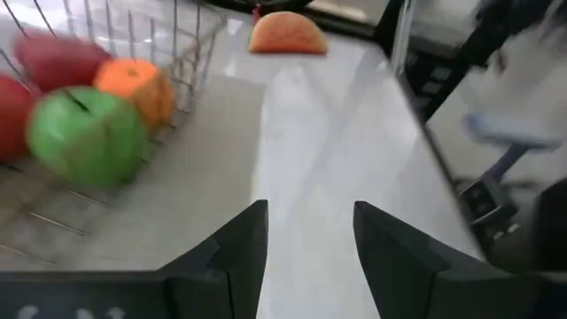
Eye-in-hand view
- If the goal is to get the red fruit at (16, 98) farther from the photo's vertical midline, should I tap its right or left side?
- right
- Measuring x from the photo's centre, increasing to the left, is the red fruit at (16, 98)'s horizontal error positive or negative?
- positive
